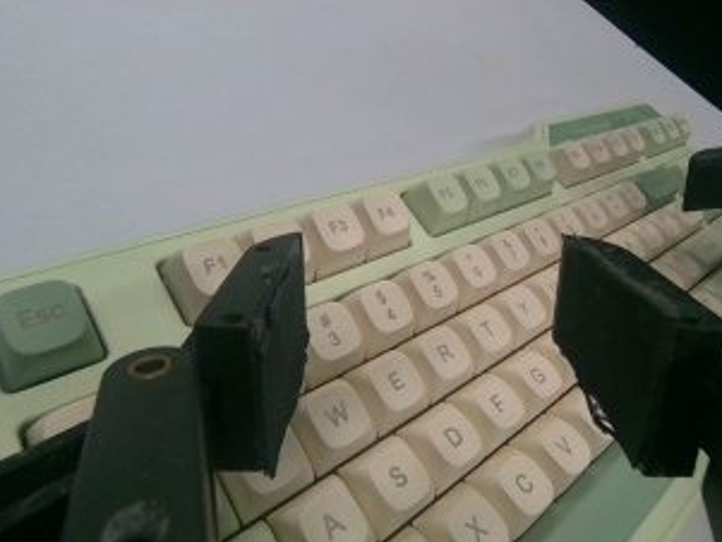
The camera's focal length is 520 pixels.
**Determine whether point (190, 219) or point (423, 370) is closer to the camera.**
Point (423, 370)

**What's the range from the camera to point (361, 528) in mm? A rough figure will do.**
108 mm

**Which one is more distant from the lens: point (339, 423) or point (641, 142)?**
Point (641, 142)

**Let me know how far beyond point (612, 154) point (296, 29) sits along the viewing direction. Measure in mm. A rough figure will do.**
46 mm

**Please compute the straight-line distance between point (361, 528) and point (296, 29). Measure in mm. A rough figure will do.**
262 mm

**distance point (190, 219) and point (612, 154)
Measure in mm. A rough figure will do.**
192 mm

